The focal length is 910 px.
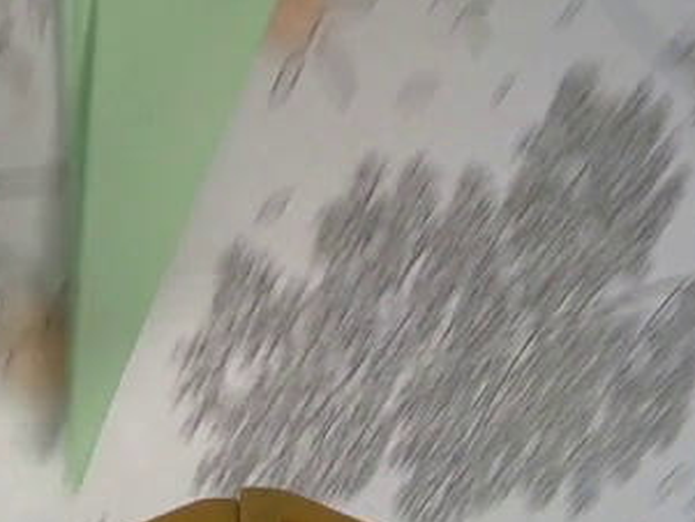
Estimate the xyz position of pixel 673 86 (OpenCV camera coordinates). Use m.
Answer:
(0.065, -0.036, 0.192)

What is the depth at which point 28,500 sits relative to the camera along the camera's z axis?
0.404 ft

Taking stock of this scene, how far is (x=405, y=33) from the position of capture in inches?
5.82

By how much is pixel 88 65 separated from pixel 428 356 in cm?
8.0

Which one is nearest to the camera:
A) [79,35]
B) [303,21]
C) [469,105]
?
[79,35]

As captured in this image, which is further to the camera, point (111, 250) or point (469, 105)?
point (469, 105)

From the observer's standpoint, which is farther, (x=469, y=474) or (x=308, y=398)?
(x=469, y=474)

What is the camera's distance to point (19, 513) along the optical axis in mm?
123

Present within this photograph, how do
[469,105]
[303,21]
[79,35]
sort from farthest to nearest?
1. [469,105]
2. [303,21]
3. [79,35]

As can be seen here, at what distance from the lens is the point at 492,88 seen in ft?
0.531

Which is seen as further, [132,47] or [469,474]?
[469,474]

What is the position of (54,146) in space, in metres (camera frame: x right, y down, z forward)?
(-0.039, -0.015, 0.116)

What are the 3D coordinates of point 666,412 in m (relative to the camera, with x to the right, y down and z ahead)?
(0.069, 0.033, 0.212)

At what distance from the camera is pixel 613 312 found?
7.63 inches

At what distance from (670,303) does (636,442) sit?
3.1 centimetres

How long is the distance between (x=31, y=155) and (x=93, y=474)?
47mm

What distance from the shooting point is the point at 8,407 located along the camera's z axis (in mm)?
119

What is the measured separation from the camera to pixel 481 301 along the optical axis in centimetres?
17.0

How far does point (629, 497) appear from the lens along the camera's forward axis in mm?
210

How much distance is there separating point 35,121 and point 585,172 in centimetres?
10.9

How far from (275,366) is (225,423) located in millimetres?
12

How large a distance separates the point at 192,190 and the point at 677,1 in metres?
0.114

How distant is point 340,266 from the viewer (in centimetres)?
14.9
